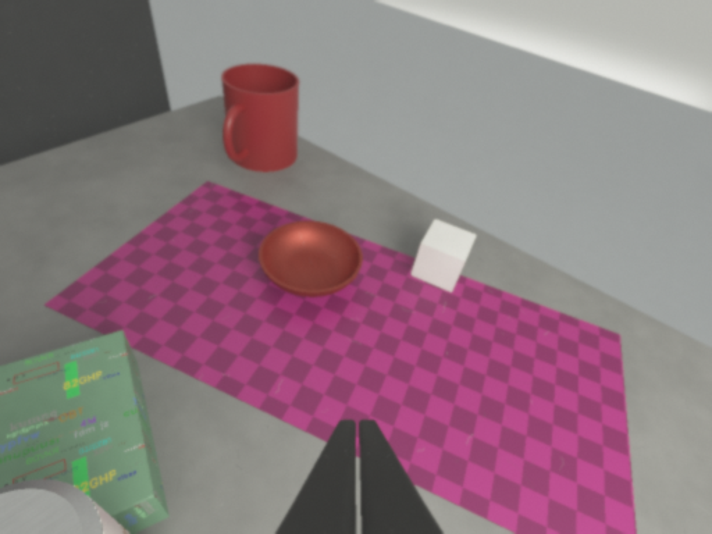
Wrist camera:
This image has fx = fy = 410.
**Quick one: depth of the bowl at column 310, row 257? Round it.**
roughly 16 inches

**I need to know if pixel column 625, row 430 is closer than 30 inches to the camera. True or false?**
true

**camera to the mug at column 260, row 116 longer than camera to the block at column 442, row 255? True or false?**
true

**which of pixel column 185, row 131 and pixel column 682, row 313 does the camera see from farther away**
pixel column 682, row 313

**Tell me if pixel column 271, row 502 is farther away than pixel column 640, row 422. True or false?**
false

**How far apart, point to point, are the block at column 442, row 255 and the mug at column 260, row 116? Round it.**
roughly 10 inches

